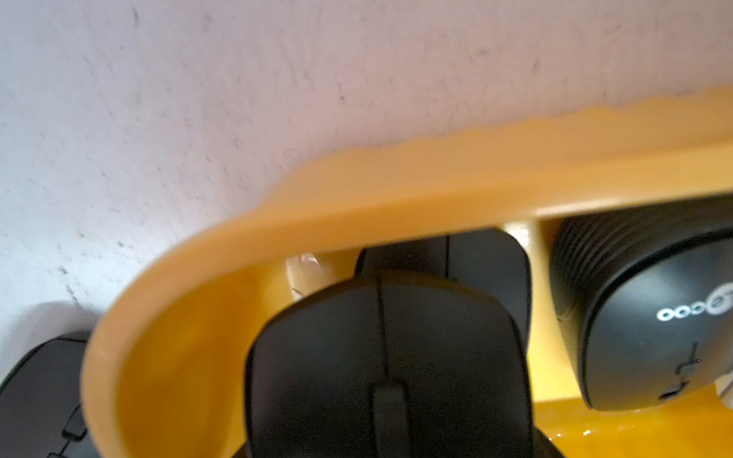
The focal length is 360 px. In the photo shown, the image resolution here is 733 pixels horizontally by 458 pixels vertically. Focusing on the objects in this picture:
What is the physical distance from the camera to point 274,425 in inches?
2.80

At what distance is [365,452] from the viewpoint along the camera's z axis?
67mm

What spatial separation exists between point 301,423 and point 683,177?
72 millimetres

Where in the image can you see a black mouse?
[389,399]

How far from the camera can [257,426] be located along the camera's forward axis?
0.236 ft

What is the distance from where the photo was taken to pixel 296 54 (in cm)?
9.8

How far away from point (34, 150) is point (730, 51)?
196 millimetres

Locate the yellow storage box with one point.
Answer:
(436, 187)

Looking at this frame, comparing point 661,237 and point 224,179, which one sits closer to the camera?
point 661,237

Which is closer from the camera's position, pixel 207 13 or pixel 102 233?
pixel 207 13

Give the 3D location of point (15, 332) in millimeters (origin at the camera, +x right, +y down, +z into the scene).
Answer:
(-136, 38, 151)

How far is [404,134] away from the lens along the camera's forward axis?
0.347 feet

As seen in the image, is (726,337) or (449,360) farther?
(726,337)

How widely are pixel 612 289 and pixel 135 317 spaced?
106 mm

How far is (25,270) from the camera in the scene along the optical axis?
0.447 ft

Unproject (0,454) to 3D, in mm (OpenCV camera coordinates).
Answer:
(-135, 79, 143)

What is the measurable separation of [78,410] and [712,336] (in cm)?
20.7

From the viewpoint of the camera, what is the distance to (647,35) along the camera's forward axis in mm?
90

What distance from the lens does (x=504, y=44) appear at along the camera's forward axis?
94mm
